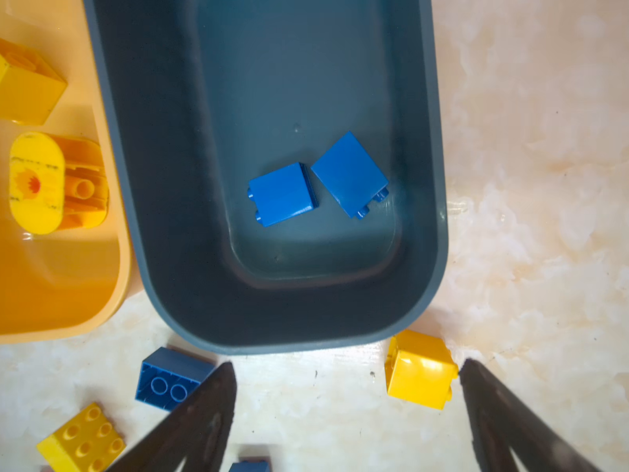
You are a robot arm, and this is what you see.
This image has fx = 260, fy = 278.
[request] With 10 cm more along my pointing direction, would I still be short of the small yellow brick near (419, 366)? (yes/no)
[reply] no
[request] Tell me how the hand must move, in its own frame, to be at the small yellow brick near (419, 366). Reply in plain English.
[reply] In the end effector's own frame, reaching the small yellow brick near (419, 366) takes a move of 4.9 cm to the right, 6.8 cm down and 5.5 cm forward.
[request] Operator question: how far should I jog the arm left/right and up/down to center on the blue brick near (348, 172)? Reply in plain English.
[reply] 0.3 cm to the right and 4.2 cm up, roughly.
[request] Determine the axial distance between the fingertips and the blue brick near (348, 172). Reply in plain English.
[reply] About 9.5 cm along the axis.
